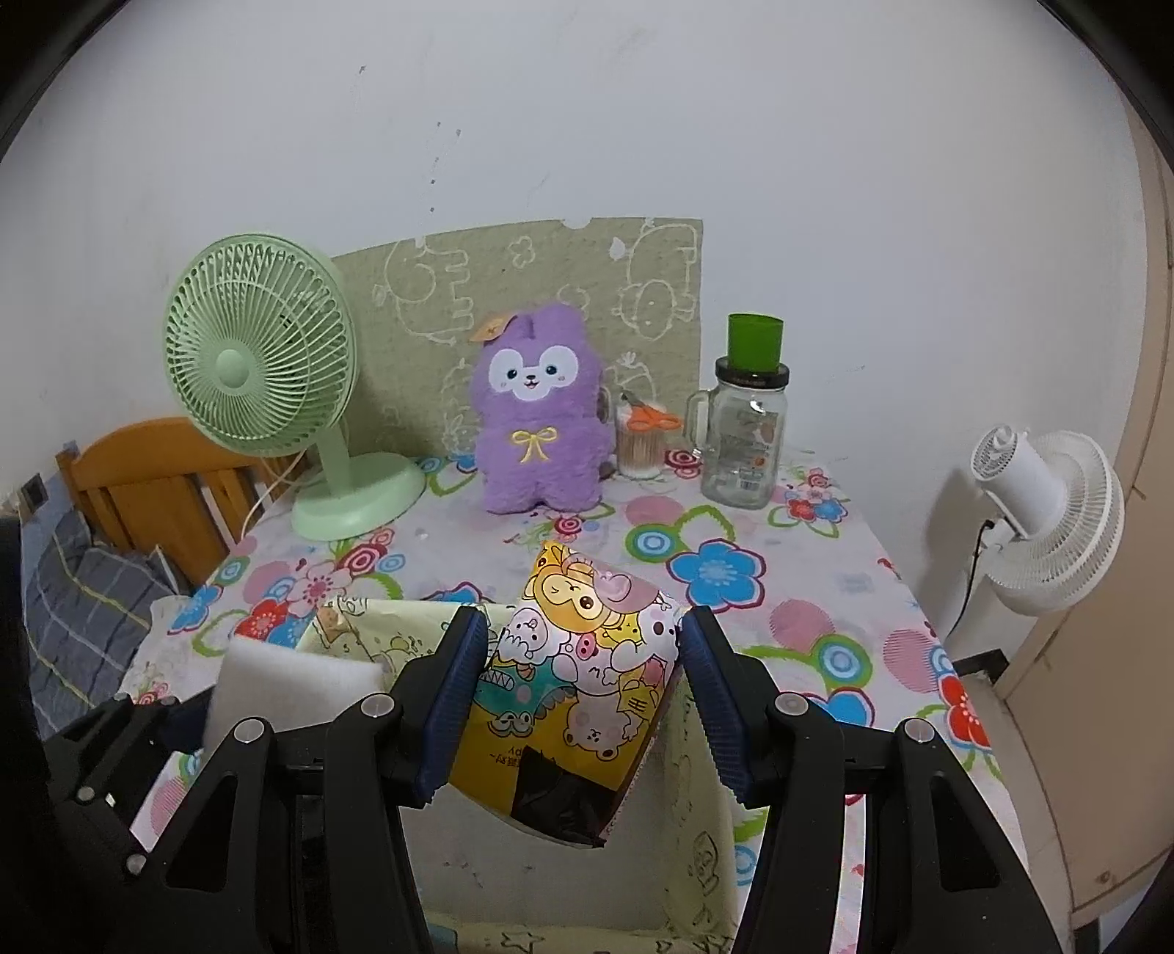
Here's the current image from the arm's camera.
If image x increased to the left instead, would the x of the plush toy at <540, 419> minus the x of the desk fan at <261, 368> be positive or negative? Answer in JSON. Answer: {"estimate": "negative"}
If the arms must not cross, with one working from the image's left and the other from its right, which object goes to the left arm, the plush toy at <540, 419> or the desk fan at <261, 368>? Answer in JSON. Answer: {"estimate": "the desk fan"}
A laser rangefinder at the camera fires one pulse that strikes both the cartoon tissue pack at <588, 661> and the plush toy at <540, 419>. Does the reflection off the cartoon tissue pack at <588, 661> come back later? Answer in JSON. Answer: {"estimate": "no"}
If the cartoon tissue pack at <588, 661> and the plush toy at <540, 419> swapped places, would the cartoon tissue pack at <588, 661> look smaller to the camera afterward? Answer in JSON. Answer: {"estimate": "yes"}
